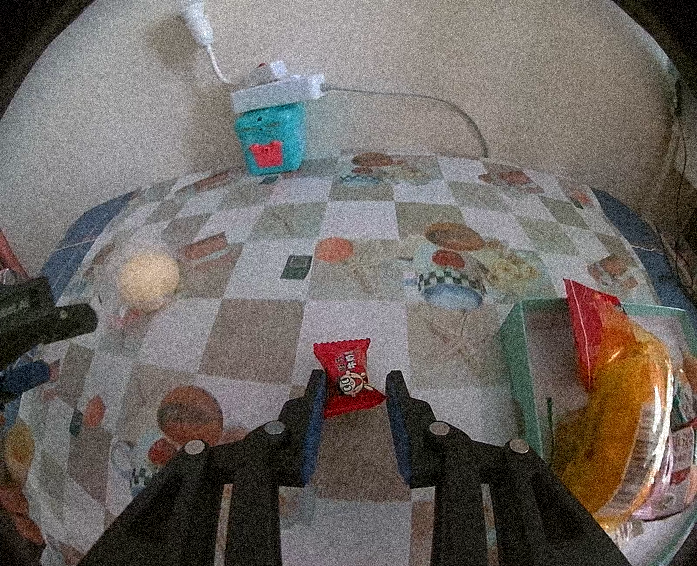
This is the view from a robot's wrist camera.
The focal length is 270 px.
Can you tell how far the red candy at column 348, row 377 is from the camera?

114 mm

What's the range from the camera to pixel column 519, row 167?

307 mm

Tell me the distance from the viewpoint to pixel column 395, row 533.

95 mm

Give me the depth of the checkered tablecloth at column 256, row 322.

173 mm

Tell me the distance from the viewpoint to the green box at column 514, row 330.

136 mm

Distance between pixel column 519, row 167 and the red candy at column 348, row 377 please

402 mm

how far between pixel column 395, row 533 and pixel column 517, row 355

116 mm

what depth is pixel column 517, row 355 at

131 mm

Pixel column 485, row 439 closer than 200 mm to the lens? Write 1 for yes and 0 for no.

1

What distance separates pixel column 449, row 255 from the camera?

204 mm

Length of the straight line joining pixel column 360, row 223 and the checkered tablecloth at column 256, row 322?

126 mm

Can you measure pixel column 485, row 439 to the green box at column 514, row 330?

65 mm

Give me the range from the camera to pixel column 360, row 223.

231 mm

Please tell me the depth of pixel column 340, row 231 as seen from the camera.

226 mm

